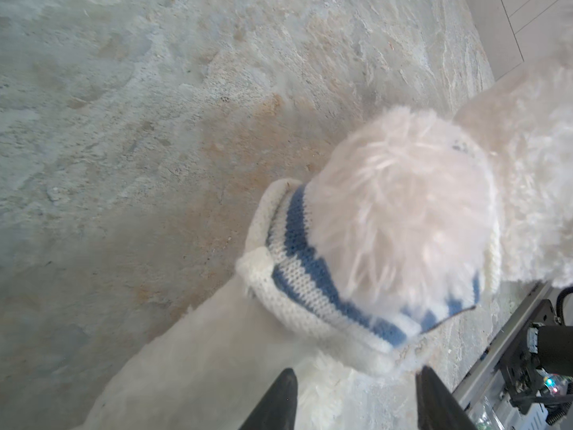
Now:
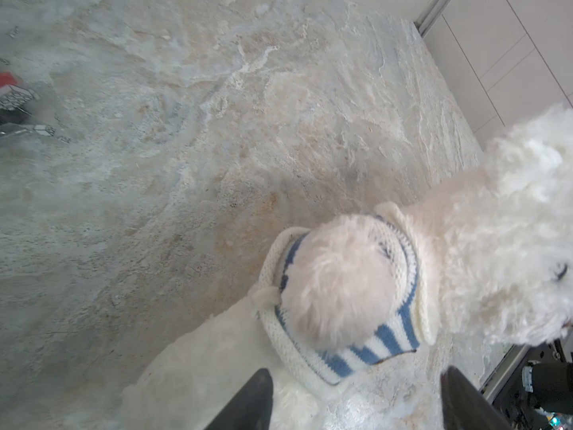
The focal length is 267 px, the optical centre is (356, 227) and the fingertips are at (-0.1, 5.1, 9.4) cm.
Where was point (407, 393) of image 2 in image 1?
[418, 346]
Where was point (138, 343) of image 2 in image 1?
[90, 256]
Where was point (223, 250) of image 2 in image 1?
[211, 154]
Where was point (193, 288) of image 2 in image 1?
[169, 195]
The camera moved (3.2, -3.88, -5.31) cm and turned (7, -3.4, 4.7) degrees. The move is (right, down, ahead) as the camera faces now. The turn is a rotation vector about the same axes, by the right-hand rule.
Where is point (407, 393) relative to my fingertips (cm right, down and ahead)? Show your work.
Match in image 1: (418, 346)
Lens distortion: small
With the camera's turn undone = (418, 346) rotated by (-7, 3.4, -4.7) degrees = (451, 383)
Disparity in x = 451 - 407 = 44 px
Pixels from centre = 451 - 356 = 95 px
Depth = (focal length × move right - pixels from centre × move ahead) / disparity = (267 × 3.2 - 95 × (-5.31)) / 44 = (854.4 - (-504.45)) / 44 = 1358.85 / 44 = 30.9 cm
Right of the camera ≈ 5.9 cm
Down from the camera ≈ 17.9 cm
Offset = (right, down, depth) - fingertips = (5.9, 17.9, 30.9) - (-0.1, 5.1, 9.4) = (6.0, 12.8, 21.5) cm
Would closing now pinch that exact spot? no
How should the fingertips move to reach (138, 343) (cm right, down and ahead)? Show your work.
Match in image 1: (90, 256)
Lens distortion: small, but non-square pixels can throw off triangulation
Depth by eye ≈ 20.7 cm
Right of the camera ≈ -16.9 cm
Down from the camera ≈ 8.3 cm
Offset = (right, down, depth) - fingertips = (-16.9, 8.3, 20.7) - (-0.1, 5.1, 9.4) = (-16.8, 3.2, 11.3) cm
Would closing now pinch that exact spot? no
